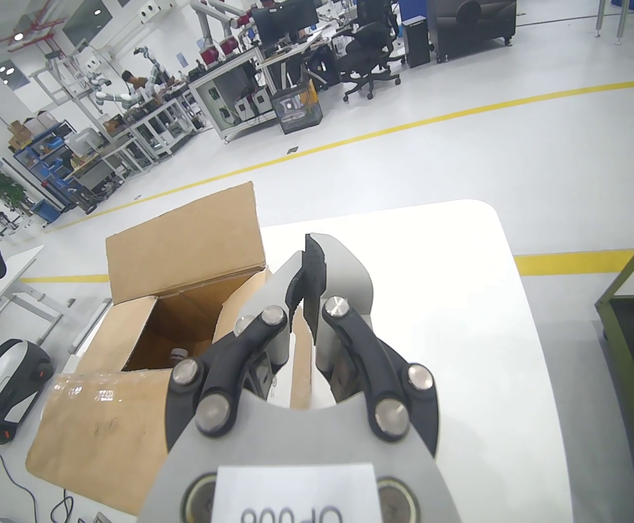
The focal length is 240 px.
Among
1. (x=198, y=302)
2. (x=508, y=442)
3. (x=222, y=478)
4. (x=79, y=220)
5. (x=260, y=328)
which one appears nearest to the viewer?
(x=222, y=478)

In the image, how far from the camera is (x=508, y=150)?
4.519 ft

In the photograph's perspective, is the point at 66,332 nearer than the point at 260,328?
No

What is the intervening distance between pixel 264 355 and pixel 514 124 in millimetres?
2216

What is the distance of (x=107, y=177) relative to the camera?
4.418 metres

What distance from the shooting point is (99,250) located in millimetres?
2750

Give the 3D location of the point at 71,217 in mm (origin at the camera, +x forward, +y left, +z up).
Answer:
(4356, 4626, 629)

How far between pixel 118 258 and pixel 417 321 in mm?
487

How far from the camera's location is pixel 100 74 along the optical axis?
3.792 meters

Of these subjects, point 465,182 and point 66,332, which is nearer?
point 465,182

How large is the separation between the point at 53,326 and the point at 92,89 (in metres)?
4.234

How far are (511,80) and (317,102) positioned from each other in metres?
1.889

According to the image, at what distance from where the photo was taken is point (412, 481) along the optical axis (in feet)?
0.145

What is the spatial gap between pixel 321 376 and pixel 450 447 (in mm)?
175

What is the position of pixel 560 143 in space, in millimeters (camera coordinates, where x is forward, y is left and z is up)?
(1255, -1483, 629)

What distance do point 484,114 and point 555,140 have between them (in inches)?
23.39

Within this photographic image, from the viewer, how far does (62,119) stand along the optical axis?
159.09 inches

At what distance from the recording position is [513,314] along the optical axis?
0.297 metres

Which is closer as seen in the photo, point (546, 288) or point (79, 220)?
point (546, 288)

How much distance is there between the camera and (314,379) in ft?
1.130

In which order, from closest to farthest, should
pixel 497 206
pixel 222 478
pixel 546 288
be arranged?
pixel 222 478 < pixel 546 288 < pixel 497 206

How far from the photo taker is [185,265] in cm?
34.0

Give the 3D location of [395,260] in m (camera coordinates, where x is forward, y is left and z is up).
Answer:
(0.426, -0.153, -0.019)
